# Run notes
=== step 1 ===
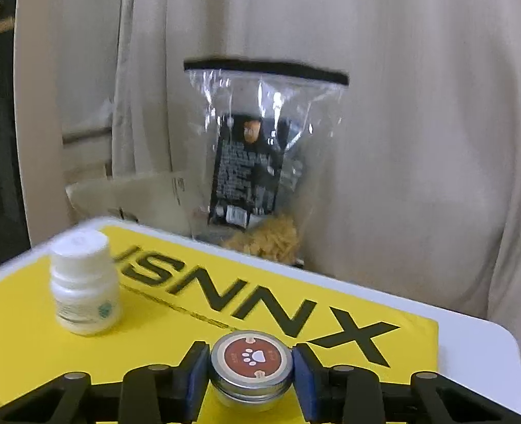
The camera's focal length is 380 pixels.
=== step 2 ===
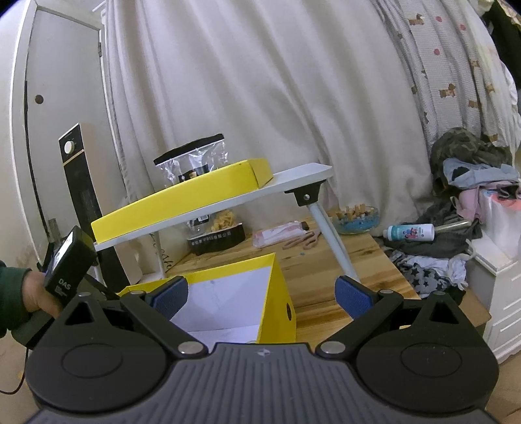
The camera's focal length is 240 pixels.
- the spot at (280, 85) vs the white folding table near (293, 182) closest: The white folding table near (293, 182)
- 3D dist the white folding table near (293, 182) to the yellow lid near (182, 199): 136 millimeters
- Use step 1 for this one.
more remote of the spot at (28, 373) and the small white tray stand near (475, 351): The small white tray stand near (475, 351)
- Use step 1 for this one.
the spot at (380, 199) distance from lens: 627 millimeters
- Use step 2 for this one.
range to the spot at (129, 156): 879 millimeters
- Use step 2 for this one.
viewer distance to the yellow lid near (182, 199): 289 millimeters
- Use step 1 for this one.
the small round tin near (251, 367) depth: 118 millimeters
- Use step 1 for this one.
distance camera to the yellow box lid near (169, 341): 170 millimeters
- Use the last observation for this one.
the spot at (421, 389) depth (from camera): 35 millimeters
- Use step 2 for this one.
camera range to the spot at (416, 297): 286 millimeters
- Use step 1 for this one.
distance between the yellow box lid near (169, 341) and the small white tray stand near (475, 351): 200 millimeters
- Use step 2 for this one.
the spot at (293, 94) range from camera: 747 millimeters
